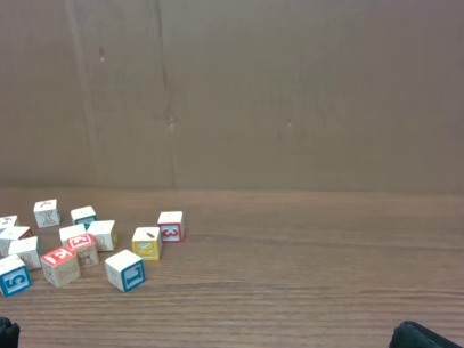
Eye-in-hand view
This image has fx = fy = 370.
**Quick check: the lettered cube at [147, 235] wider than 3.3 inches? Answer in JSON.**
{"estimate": false}

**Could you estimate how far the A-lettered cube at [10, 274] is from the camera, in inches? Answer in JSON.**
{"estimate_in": 16}

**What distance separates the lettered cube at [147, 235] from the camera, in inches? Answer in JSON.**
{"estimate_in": 18}

